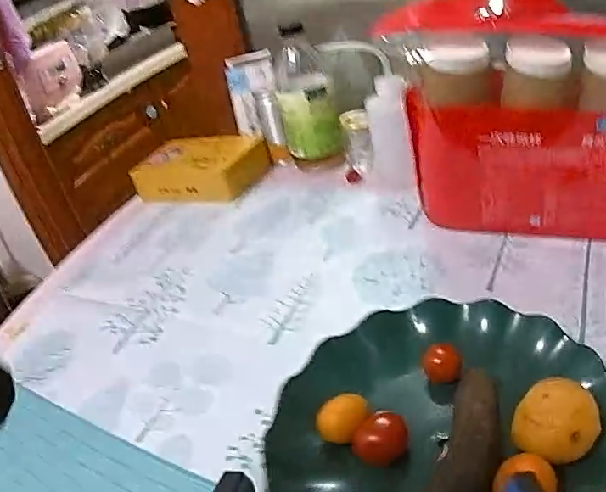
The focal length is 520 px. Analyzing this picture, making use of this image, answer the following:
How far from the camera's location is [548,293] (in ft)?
1.331

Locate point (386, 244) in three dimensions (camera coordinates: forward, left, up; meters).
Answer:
(0.513, -0.083, 0.002)

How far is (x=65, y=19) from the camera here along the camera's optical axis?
1567 mm

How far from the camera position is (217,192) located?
66.4 centimetres

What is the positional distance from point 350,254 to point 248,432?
0.214m

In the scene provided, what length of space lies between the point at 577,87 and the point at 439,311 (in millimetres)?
220

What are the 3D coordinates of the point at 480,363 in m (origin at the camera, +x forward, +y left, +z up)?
(0.355, -0.129, -0.084)

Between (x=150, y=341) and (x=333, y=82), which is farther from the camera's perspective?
(x=333, y=82)

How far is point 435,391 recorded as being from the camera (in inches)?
13.67

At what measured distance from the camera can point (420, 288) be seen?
0.449m

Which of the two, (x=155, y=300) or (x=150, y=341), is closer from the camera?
(x=150, y=341)

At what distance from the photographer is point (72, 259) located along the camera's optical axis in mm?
666

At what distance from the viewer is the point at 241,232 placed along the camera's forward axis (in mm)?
596

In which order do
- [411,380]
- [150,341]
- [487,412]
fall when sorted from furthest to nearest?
[150,341] → [411,380] → [487,412]

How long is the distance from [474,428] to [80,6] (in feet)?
5.978

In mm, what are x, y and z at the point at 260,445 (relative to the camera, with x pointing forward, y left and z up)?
(352, 33, -141)

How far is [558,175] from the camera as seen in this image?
0.414 m

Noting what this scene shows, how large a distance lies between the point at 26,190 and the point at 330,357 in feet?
3.936

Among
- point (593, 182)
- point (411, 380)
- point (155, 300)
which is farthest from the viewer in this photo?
point (155, 300)

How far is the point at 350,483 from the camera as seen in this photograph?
0.305 metres

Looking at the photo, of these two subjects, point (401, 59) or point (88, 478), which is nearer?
point (88, 478)

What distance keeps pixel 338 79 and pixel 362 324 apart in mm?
358

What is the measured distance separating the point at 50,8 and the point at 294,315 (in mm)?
1911
